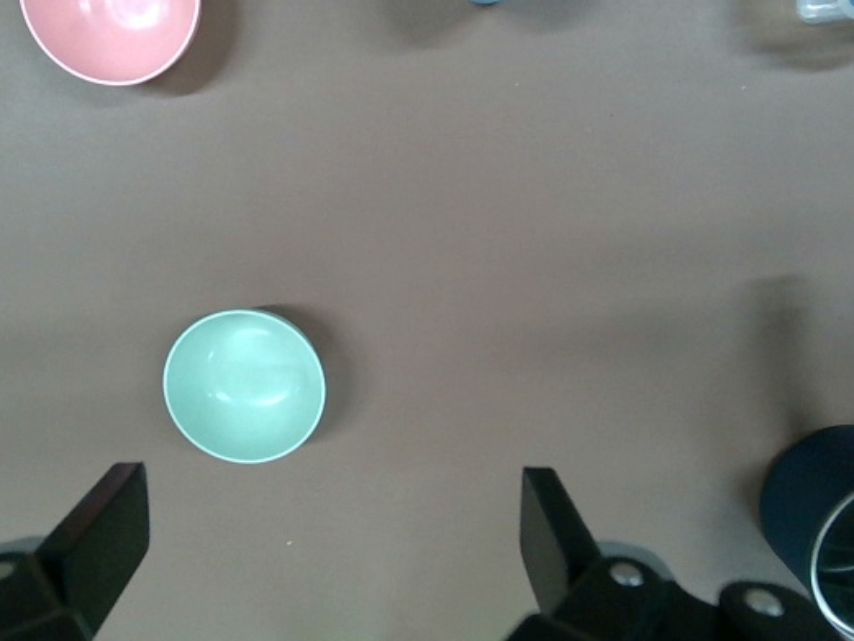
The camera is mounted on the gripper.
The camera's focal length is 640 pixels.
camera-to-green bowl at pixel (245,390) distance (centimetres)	58
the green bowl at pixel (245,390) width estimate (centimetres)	14
